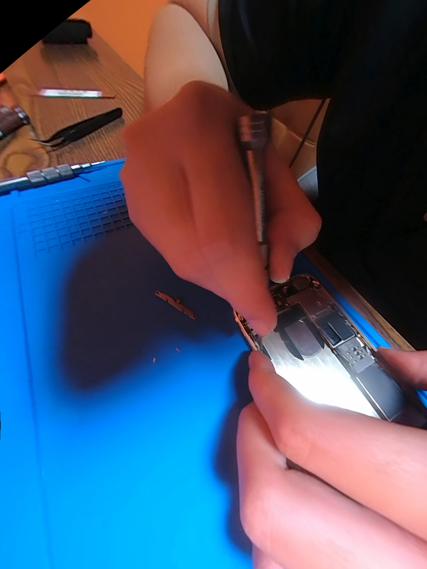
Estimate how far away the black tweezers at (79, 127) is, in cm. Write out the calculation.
Opposite edges: (42, 145), (122, 112)
Actual size parallel to the image plane: about 10.2 cm
Apparent size = sqrt((122 - 42)^2 + (145 - 112)^2) = 87 px
Focal length: about 200 px
Depth = focal length * actual size / apparent size = 200 * 10.2 / 87 = 23.4 cm
